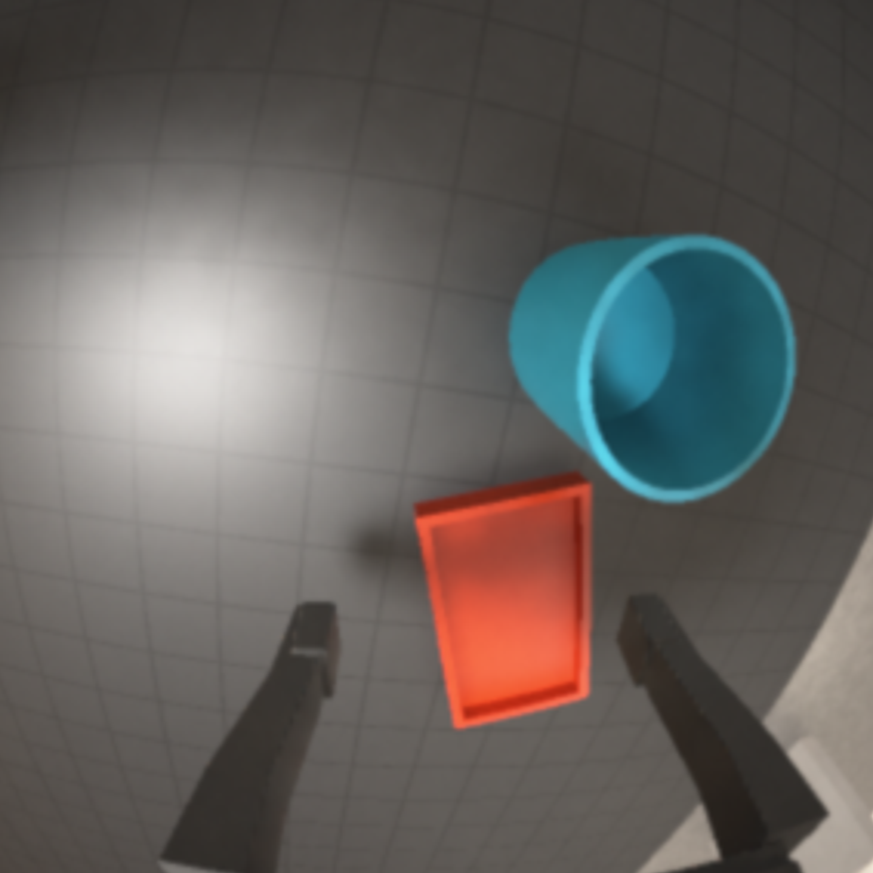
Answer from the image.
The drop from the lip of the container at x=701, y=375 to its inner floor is 5.4 centimeters.
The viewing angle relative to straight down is 20°.
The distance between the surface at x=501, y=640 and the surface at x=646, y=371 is 11.3 centimeters.
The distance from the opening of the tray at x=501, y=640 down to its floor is 0.8 centimeters.
